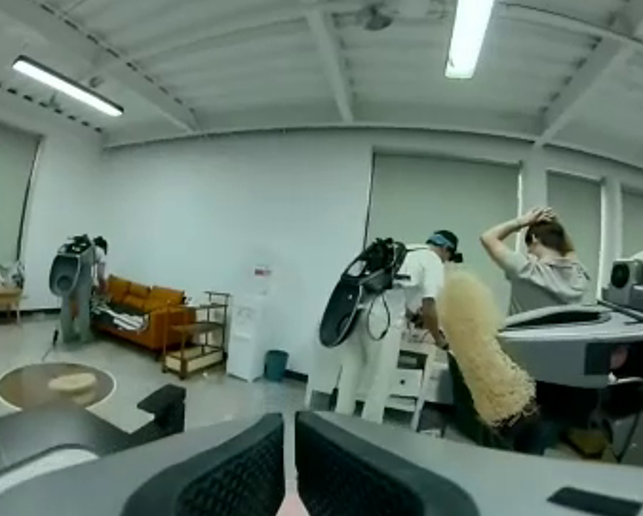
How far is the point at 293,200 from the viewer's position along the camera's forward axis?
2968 mm

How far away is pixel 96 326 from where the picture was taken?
2.70m

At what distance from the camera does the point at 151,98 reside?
7.778 ft

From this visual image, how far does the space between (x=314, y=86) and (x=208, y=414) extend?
292.3 centimetres

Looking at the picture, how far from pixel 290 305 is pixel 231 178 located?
1605mm

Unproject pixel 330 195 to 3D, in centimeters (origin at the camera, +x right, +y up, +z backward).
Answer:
(9.3, 64.1, -290.8)

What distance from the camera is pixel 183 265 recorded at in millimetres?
3150

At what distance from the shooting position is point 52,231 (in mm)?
2916

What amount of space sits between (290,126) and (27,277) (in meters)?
3.84

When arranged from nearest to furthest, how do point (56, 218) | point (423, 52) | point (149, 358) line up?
point (423, 52) → point (149, 358) → point (56, 218)

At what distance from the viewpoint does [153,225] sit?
328.7cm

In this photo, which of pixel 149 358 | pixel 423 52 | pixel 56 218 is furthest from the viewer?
pixel 56 218

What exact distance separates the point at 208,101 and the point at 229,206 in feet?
3.91

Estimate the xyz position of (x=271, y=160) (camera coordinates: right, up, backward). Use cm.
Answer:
(-53.8, 107.9, -305.4)

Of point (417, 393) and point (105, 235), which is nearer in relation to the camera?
point (417, 393)

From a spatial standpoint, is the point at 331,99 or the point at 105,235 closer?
the point at 331,99

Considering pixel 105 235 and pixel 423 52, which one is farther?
pixel 105 235

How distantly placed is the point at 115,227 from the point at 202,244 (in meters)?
1.58

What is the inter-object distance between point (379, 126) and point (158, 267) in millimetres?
2983

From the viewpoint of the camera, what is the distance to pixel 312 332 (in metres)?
2.80

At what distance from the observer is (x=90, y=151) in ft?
10.97

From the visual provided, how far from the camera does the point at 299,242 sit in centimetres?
291.8

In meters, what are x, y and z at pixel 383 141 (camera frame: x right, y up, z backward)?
(0.643, 1.181, -2.844)
